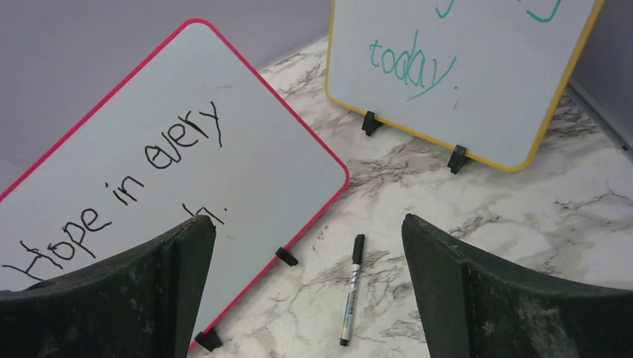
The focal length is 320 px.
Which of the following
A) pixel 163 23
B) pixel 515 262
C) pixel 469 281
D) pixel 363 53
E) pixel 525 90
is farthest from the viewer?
pixel 163 23

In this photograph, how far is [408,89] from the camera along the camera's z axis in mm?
451

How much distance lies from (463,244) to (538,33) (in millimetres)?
321

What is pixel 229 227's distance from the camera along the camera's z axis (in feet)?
1.440

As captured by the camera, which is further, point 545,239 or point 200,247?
point 545,239

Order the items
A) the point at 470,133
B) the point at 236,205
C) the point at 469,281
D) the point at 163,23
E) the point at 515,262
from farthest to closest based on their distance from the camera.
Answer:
the point at 163,23, the point at 236,205, the point at 470,133, the point at 515,262, the point at 469,281

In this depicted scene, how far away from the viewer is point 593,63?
0.408 m

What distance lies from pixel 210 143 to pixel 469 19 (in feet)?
1.130

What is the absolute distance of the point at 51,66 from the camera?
661mm

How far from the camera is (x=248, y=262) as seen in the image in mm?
451

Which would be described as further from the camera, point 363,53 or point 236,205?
point 363,53

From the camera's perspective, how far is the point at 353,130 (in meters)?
0.549

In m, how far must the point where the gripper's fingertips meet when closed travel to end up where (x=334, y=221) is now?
0.336

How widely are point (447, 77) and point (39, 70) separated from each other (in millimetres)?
790

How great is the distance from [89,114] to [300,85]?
1.257ft

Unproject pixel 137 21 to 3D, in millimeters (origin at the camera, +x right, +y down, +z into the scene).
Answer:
(-350, -312, 624)

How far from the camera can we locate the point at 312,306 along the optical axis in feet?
1.426

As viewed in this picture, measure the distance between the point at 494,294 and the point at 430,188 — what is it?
15.36 inches

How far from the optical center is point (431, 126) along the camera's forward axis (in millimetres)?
439

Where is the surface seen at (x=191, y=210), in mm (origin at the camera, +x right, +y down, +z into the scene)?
(-165, 38, 424)

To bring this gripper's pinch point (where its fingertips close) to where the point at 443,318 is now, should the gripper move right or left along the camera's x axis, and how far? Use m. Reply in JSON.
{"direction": "right", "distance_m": 0.045}

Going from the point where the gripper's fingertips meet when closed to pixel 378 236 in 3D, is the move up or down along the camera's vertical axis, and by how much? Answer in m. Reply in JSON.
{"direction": "down", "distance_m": 0.056}

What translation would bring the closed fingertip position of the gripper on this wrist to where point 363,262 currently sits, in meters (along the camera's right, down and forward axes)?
(0.066, 0.090, 0.286)

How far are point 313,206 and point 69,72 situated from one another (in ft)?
2.048

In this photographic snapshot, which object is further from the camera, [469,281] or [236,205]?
[236,205]

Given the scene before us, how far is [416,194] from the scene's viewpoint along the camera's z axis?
45.0 cm

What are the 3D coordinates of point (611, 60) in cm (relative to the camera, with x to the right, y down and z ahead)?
(35.0, -14.4, 38.2)
